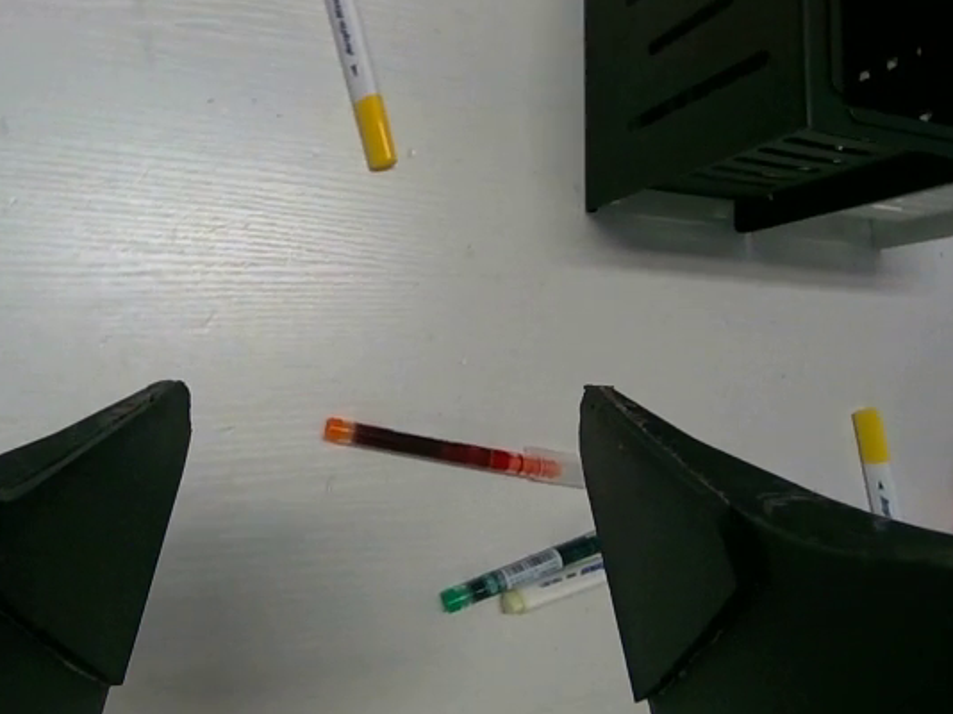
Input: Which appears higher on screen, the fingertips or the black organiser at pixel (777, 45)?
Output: The black organiser at pixel (777, 45)
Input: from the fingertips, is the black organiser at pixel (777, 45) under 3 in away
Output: No
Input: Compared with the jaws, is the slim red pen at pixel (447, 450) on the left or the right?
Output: Right
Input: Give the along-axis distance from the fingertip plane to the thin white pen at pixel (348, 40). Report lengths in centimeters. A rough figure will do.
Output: 22 cm
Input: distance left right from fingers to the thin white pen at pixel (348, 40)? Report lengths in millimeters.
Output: Left: 22 mm
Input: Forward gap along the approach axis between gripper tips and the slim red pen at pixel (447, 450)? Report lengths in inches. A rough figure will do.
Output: 3 in
